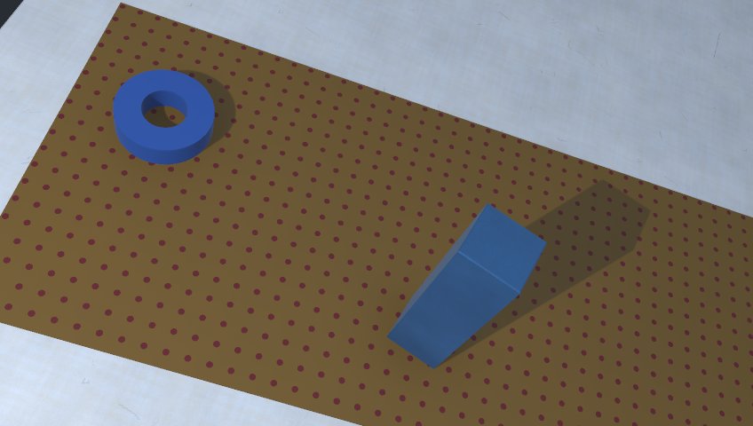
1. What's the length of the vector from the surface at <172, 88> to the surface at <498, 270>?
approx. 283 mm
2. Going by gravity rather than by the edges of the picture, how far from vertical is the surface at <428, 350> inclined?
approx. 0 deg
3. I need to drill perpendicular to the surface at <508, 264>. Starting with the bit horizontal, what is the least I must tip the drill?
approx. 90 deg
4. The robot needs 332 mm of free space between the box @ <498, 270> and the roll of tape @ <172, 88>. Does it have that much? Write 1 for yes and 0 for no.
0
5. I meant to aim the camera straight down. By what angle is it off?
approx. 32 deg
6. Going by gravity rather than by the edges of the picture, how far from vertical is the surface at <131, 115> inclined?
approx. 90 deg
